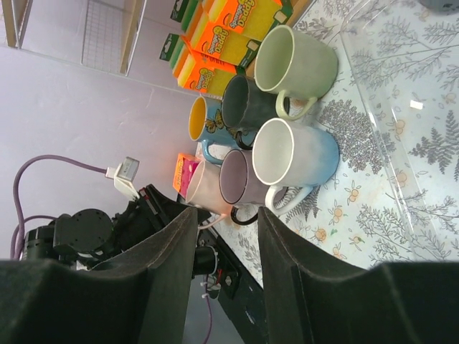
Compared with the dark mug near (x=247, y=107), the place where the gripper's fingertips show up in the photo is lower.
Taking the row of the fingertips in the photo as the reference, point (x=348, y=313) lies below it.
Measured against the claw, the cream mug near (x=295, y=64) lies right.
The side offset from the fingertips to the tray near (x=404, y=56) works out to 197 mm to the right.
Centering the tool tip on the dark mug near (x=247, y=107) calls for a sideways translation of 28 mm to the right.
